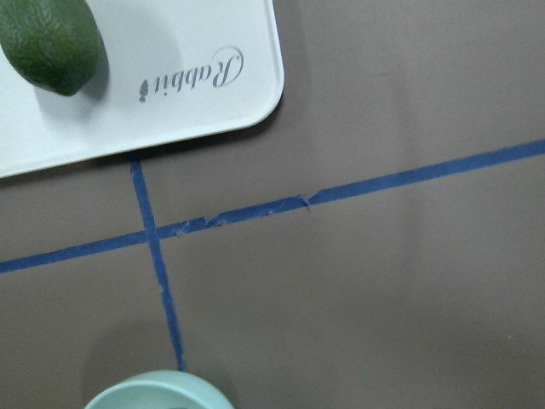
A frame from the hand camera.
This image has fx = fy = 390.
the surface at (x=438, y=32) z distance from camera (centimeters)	27
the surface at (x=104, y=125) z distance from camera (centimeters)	31
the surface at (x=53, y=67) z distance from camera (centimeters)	26
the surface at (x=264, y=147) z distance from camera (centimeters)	30
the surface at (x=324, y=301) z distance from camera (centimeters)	30
